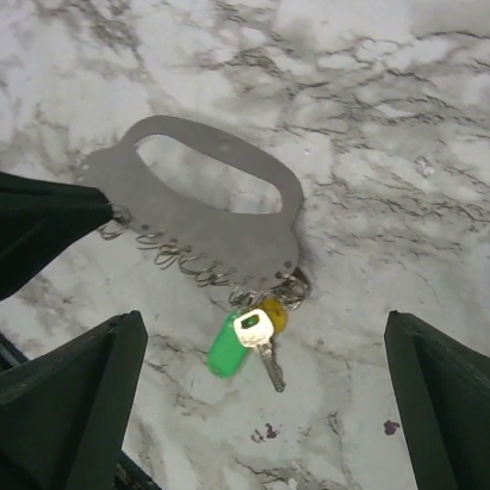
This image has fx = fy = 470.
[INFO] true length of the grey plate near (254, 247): 132 millimetres
